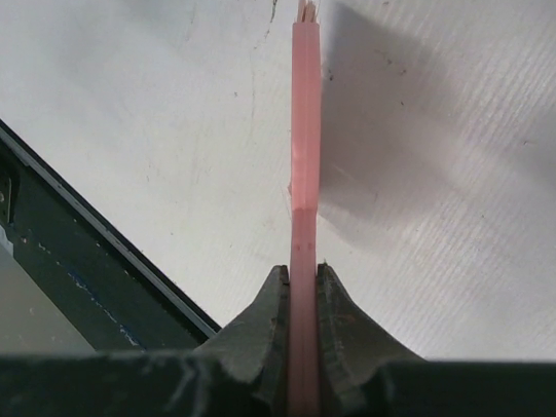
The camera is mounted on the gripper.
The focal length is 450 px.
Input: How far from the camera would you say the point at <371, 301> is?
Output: Roughly 10.6 in from the viewpoint.
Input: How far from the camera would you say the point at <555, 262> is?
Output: Roughly 8.0 in from the viewpoint.
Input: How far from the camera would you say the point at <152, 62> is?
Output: Roughly 13.1 in from the viewpoint.
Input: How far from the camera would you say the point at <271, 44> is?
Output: Roughly 10.6 in from the viewpoint.
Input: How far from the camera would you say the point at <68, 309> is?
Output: Roughly 19.7 in from the viewpoint.
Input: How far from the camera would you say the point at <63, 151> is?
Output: Roughly 16.9 in from the viewpoint.
